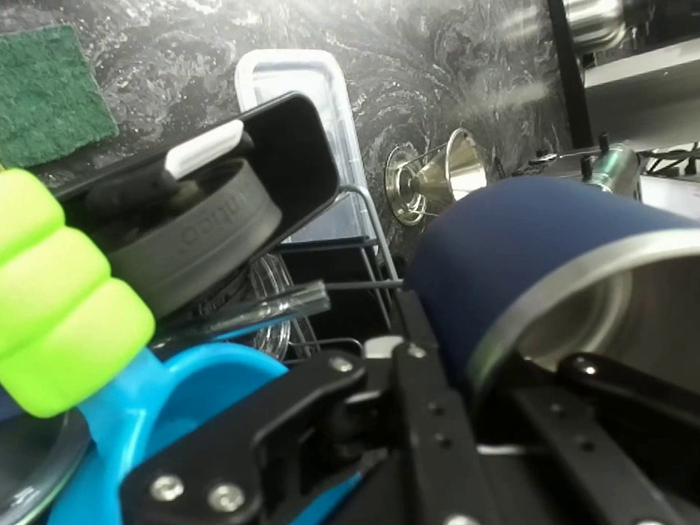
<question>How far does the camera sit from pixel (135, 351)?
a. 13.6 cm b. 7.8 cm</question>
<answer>a.</answer>
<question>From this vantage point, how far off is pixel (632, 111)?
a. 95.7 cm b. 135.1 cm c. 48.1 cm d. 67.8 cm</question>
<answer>b.</answer>
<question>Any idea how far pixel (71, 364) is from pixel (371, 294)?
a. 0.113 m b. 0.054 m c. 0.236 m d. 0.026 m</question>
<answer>c.</answer>
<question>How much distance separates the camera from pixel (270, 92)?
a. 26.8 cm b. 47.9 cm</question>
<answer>b.</answer>
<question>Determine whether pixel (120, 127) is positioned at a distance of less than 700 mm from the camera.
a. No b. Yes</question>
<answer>b.</answer>
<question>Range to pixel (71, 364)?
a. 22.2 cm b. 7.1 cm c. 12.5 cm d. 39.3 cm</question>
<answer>c.</answer>
